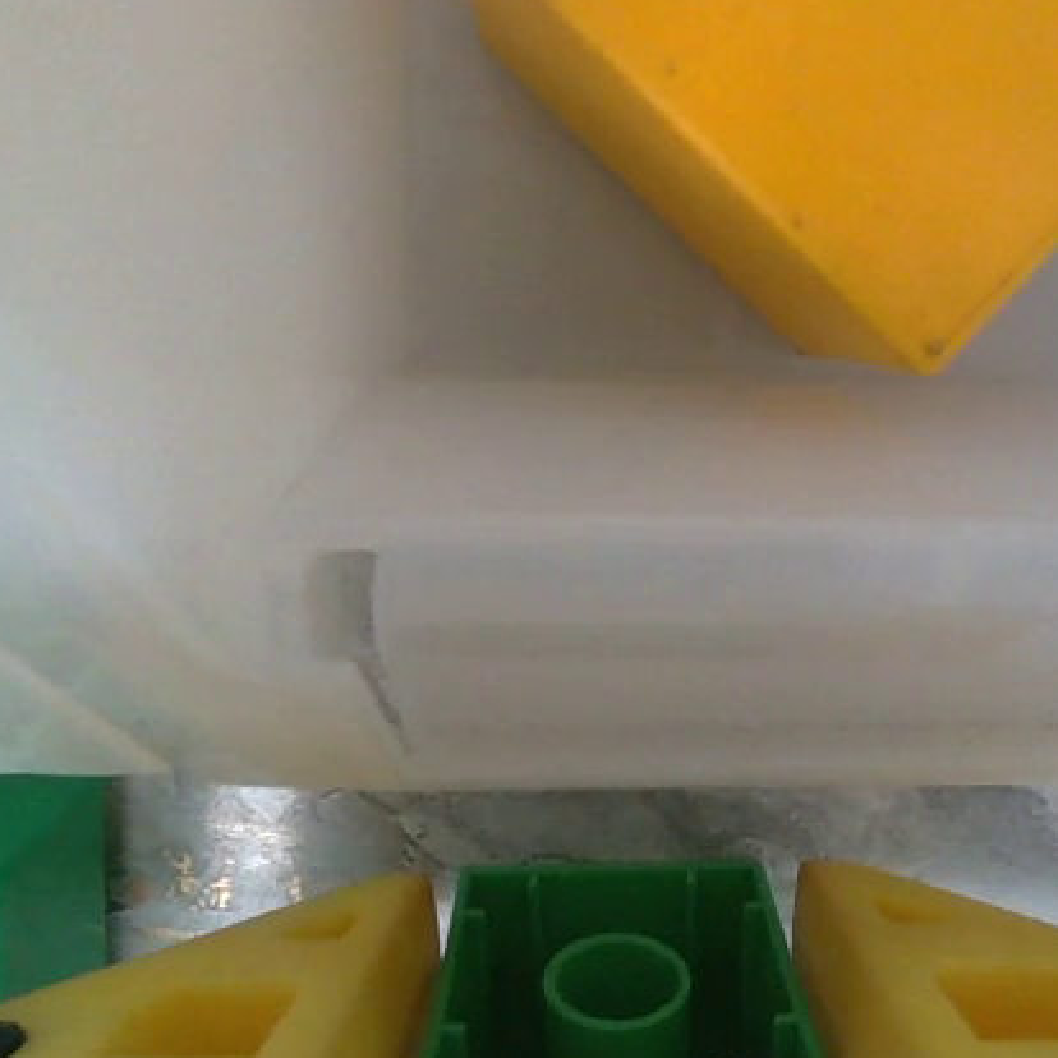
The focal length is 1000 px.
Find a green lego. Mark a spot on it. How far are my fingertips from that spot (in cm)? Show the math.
Where the fingertips would meet: pixel (617, 918), depth ≈ 9.3 cm
Green lego: pixel (617, 1000), depth ≈ 8.6 cm
Ahead = object depth − fingertip depth = 8.6 − 9.3 = -0.7 cm
Right of the fingertips ≈ 0.0 cm
Down from the fingertips ≈ 0.4 cm
Distance = √(ahead² + right² + down²) = √((-0.7)² + 0.0² + 0.4²) = 0.8 cm
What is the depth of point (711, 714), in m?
0.10
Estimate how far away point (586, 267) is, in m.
0.09
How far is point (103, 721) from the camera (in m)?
0.10
